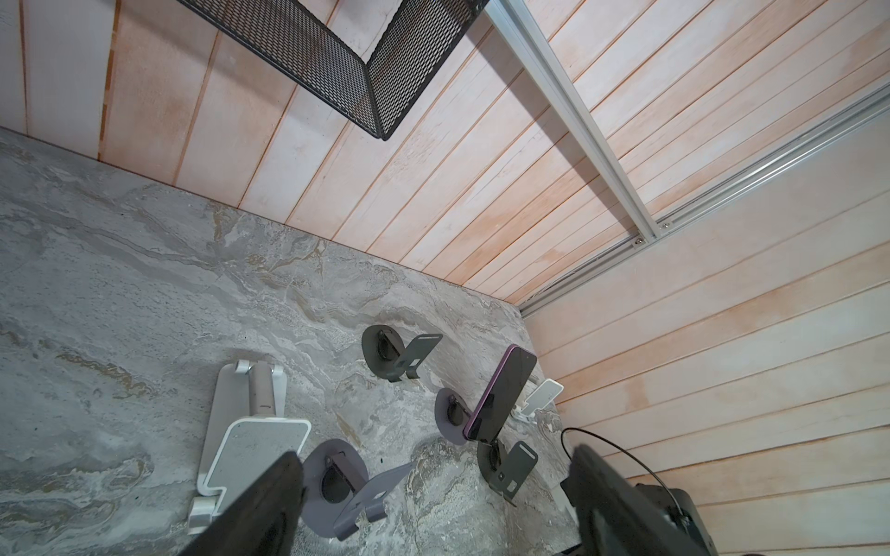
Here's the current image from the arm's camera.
To be level with the purple-grey phone stand near [332, 466], the gripper must still advance 6.4 inches.
Measured left/right from the fingertips, the purple-grey phone stand near [332, 466] sits 4.3 inches to the left.
To reach the purple phone, the hand has to go right.
The approach depth from the fingertips to the purple phone is about 11.3 inches.
